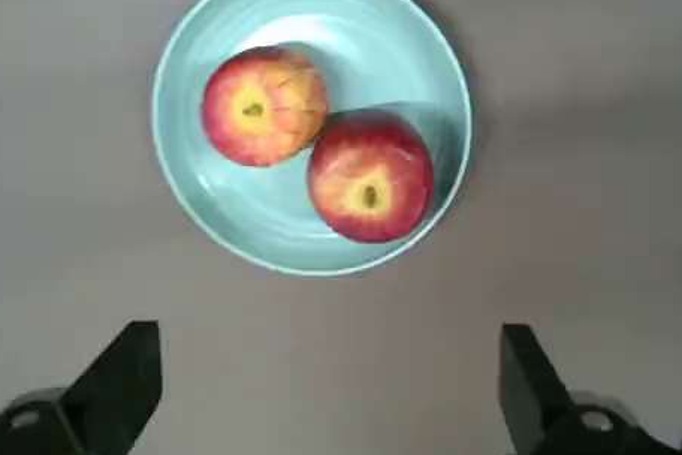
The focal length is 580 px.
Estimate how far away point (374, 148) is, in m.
0.317
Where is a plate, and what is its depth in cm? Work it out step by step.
Pixel: (377, 47)
Edge pixels: (151, 118), (470, 118)
Size in pixels = 470 - 151 = 319 px
Real size ~ 19.8 cm
Depth = focal length * real size / size in pixels = 580 * 19.8 / 319 = 36.0 cm
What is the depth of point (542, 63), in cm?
36.0
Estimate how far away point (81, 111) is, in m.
0.397
